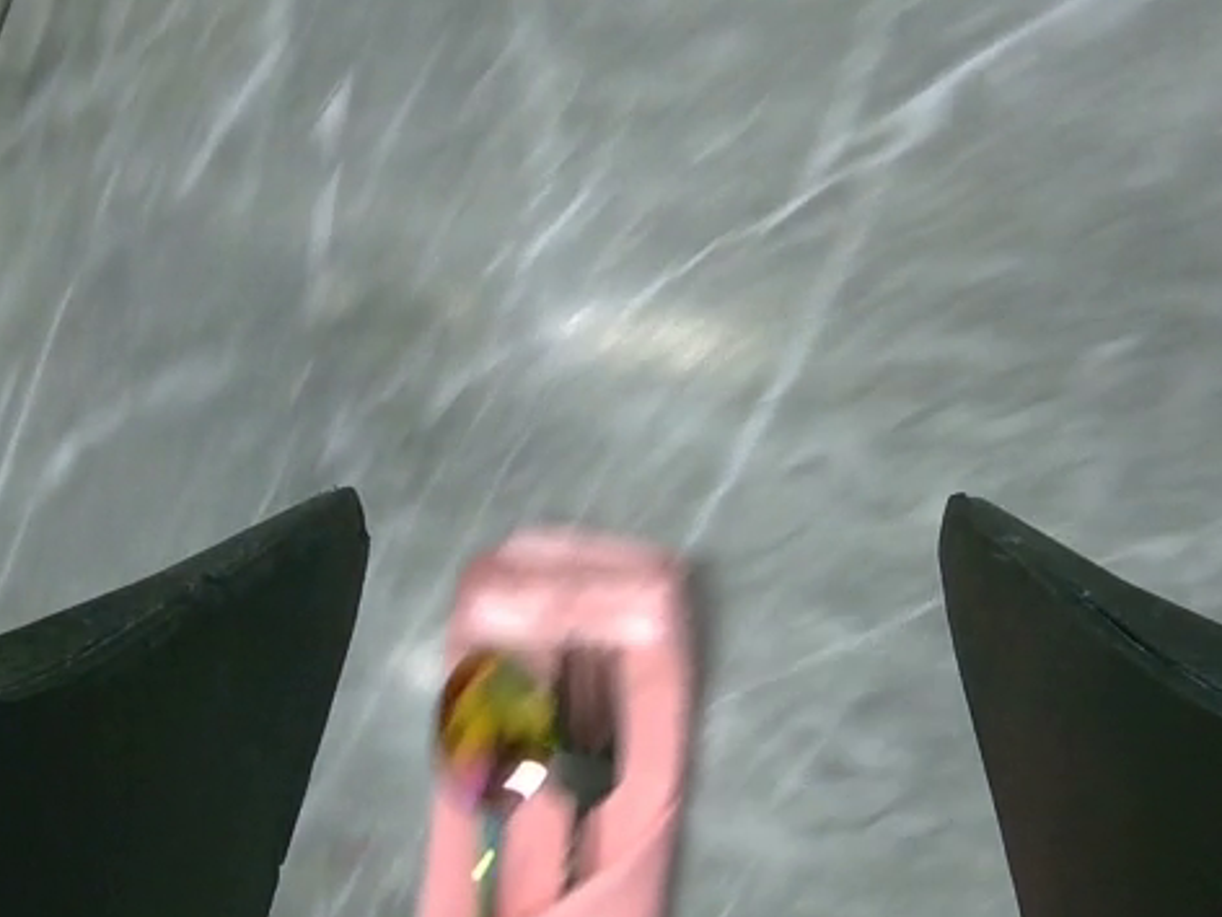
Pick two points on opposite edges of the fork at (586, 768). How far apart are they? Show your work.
True size ≈ 2.3 cm
Edges: (552, 768), (617, 768)
Apparent size = 617 - 552 = 65 px
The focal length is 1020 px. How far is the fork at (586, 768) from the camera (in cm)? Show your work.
Distance from the camera = focal length * true size / apparent size = 1020 * 2.3 / 65 = 36.1 cm
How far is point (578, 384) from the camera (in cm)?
37.9
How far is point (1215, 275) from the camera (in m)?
0.33
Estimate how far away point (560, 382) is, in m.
0.38
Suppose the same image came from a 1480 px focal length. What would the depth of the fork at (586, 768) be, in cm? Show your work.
Distance from the camera = focal length * true size / apparent size = 1480 * 2.3 / 65 = 52.4 cm
